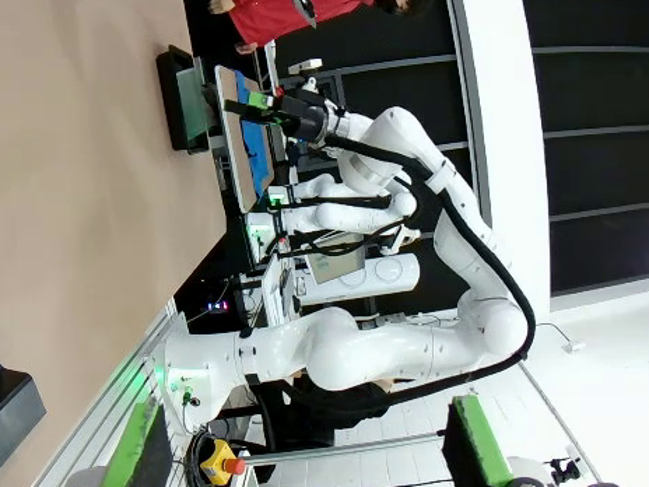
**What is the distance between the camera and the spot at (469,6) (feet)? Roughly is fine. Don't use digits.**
Fourteen feet

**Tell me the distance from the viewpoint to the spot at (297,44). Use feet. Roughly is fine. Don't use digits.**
Fifteen feet

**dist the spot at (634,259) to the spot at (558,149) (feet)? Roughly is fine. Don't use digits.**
Six feet

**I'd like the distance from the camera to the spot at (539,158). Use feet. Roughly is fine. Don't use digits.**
Sixteen feet

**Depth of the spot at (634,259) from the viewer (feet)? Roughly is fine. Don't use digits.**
Seventeen feet

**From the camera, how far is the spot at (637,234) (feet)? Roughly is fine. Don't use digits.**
Seventeen feet

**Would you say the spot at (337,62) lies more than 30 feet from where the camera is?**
No

